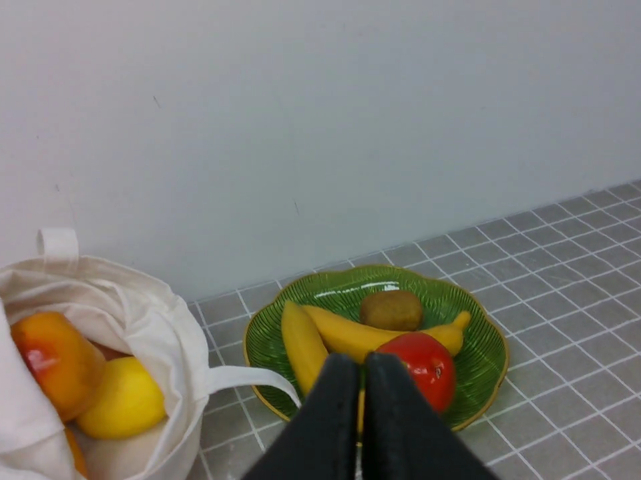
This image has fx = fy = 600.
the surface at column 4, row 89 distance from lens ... 52.0 cm
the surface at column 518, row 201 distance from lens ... 84.9 cm
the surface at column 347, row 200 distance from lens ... 72.4 cm
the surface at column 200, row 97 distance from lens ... 58.7 cm
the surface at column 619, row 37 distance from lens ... 76.7 cm
